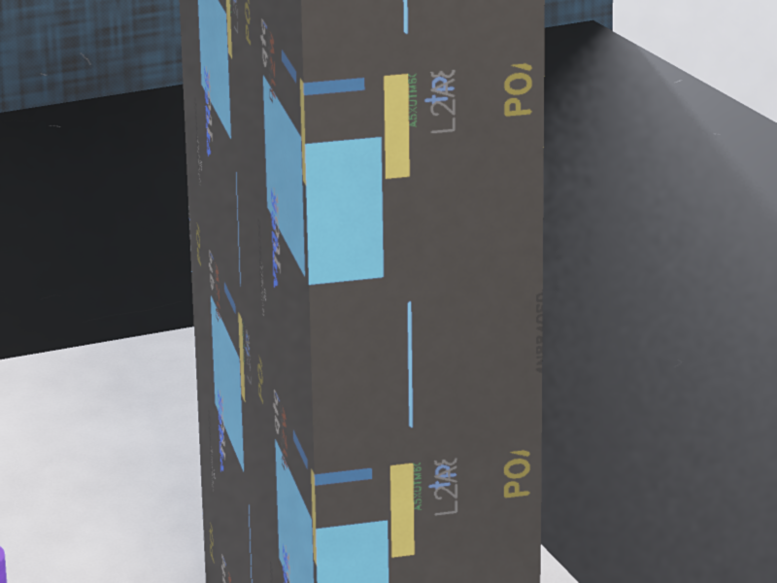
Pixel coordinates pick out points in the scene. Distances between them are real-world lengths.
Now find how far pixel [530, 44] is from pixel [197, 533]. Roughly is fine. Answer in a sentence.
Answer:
The real-world distance between pixel [197, 533] and pixel [530, 44] is approximately 332 mm.
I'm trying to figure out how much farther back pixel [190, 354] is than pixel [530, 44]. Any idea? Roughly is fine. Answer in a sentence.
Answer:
Relative to pixel [530, 44], pixel [190, 354] is further back by 421 mm.
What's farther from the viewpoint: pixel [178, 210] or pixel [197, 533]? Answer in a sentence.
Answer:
Of pixel [178, 210] and pixel [197, 533], the one farther from the camera is pixel [178, 210].
